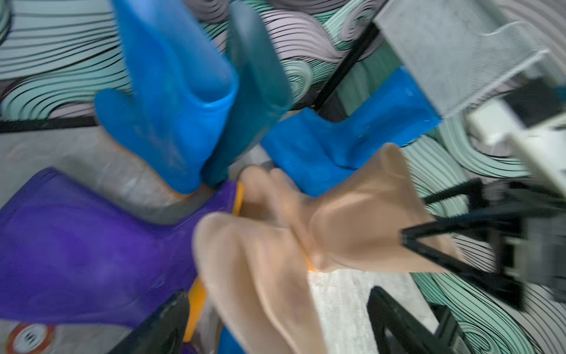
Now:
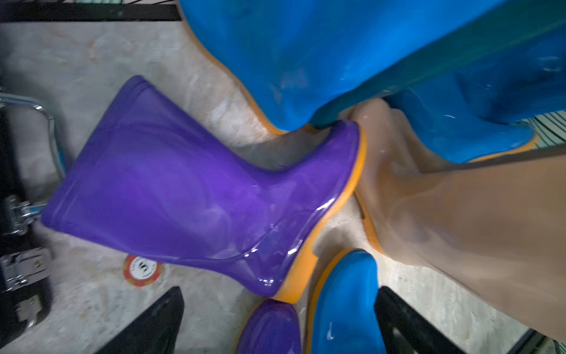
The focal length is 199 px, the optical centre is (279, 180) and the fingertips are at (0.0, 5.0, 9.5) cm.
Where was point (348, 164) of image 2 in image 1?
[226, 210]
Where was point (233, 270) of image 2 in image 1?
[128, 319]
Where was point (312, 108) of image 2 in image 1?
[193, 174]
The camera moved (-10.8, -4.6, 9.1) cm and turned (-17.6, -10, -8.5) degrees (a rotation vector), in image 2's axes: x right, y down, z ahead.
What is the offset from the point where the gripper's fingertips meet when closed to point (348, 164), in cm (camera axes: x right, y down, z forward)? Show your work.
Same point in image 1: (226, 210)
Lens distortion: small
With the camera's turn undone = (226, 210) rotated by (17.6, 10, 8.5) degrees = (263, 143)
Disparity in x = 263 − 348 = -85 px
Pixels from centre = 263 − 279 = -16 px
Depth = (focal length × move right − pixels from centre × move ahead) ÷ disparity = (199 × (-10.8) − (-16) × 9.1) ÷ (-85) = (-2149.2 − (-145.6)) ÷ (-85) = -2003.6 ÷ (-85) = 23.6 cm
Right of the camera = (x − centre x) × depth ÷ focal length = (348 − 279) × 23.6 ÷ 199 = 8.2 cm
Down from the camera = (y − centre y) × depth ÷ focal length = (164 − 180) × 23.6 ÷ 199 = -1.9 cm
From the fingertips = (right, down, depth) − fingertips = (8.2, -1.9, 23.6) − (0.0, 5.0, 9.5) = (8.2, -6.9, 14.1) cm
Between the fingers? no
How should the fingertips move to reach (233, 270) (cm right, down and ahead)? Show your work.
Same point in image 1: (128, 319)
Lens distortion: small
With the camera's turn undone = (128, 319) rotated by (17.6, 10, 8.5) degrees = (180, 218)
Disparity in x = 180 − 233 = -53 px
Pixels from centre = 180 − 279 = -99 px
Depth = (focal length × move right − pixels from centre × move ahead) ÷ disparity = (199 × (-10.8) − (-99) × 9.1) ÷ (-53) = (-2149.2 − (-900.9)) ÷ (-53) = -1248.3 ÷ (-53) = 23.6 cm
Right of the camera ≈ -5.4 cm
Down from the camera ≈ 10.0 cm
From the fingertips = (right, down, depth) − fingertips = (-5.4, 10.0, 23.6) − (0.0, 5.0, 9.5) = (-5.4, 5.0, 14.1) cm
Between the fingers? no
